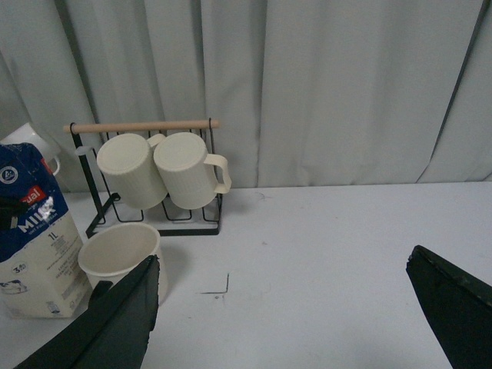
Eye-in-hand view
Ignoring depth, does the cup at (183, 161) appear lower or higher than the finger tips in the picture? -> higher
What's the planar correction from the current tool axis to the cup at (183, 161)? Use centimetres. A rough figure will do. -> left 9 cm and down 11 cm
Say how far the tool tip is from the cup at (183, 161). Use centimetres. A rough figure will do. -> about 34 cm
